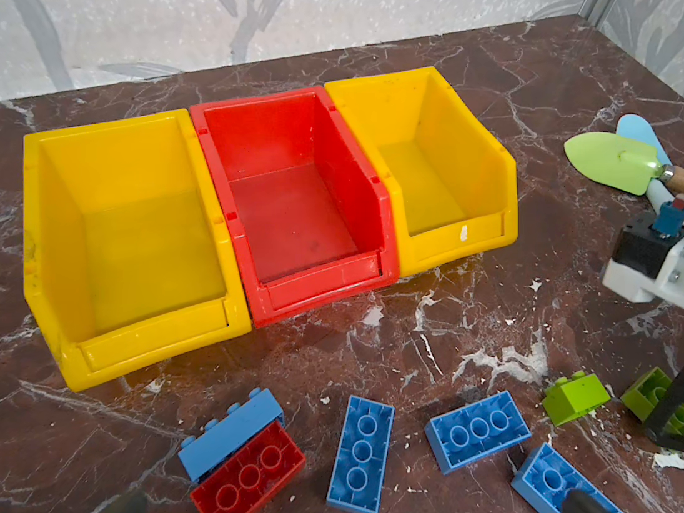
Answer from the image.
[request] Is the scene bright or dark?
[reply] Bright
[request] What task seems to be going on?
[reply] Sorting toy bricks into bins
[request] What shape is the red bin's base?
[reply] The red bin's base is roughly rectangular.
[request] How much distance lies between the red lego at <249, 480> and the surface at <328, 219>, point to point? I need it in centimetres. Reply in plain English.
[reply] About 22.3cm apart.
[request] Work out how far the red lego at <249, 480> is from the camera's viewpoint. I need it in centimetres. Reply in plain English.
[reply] Around 26.0cm.
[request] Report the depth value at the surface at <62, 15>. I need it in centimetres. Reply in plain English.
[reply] The depth is 46.4cm.
